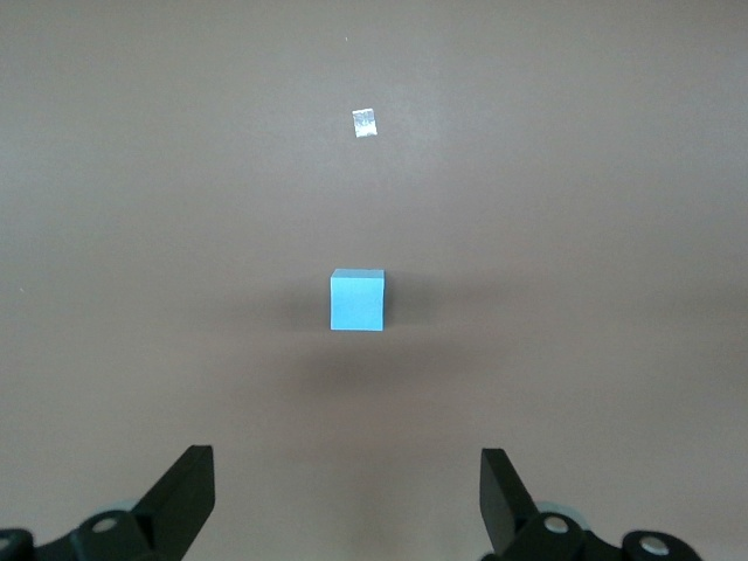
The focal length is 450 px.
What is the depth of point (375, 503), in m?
0.637
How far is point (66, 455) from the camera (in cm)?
62.4
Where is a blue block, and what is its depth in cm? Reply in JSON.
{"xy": [357, 299], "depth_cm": 51.2}
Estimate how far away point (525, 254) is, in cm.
55.9
